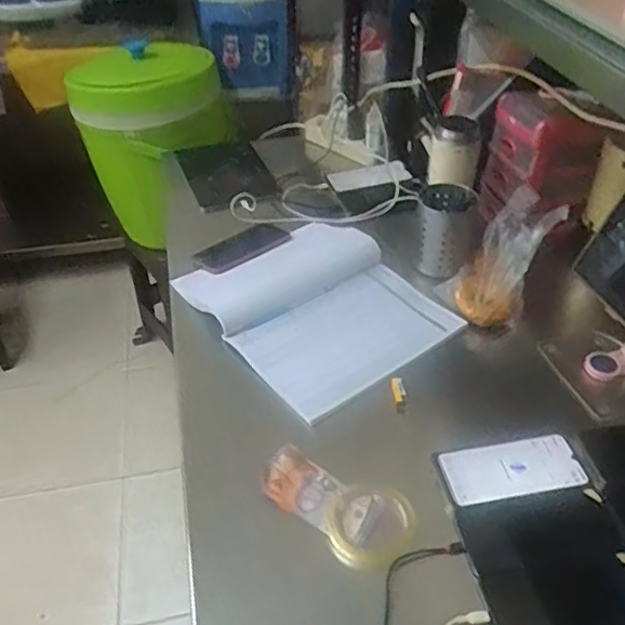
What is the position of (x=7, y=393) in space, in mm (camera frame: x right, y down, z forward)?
(-839, 221, 1761)

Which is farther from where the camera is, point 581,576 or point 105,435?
point 105,435

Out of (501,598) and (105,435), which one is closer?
(501,598)

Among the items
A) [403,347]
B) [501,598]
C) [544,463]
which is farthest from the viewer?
[403,347]

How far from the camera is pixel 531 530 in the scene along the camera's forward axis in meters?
0.706

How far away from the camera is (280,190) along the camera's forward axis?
120.7 centimetres

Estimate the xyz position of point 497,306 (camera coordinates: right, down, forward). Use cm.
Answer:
(26.8, -0.9, 92.6)

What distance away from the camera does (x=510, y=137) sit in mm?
1057

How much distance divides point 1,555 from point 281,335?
3.297 ft

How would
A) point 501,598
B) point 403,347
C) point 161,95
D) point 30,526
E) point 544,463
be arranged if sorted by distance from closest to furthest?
point 501,598, point 544,463, point 403,347, point 161,95, point 30,526

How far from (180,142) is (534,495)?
1.063 m

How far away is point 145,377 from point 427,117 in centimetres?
114.3

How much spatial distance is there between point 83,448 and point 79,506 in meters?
0.170

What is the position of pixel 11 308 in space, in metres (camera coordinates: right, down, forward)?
(-0.936, -0.012, 1.993)

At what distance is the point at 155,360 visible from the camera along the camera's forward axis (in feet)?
6.340

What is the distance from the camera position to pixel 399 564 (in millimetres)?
669

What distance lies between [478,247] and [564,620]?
1.808ft

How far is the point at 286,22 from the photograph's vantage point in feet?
7.032

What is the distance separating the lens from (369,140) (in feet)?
4.303

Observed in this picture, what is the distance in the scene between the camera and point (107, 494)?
1603mm

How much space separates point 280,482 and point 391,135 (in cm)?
80.8

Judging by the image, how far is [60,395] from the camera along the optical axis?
1.836 m

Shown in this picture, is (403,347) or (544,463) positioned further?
(403,347)
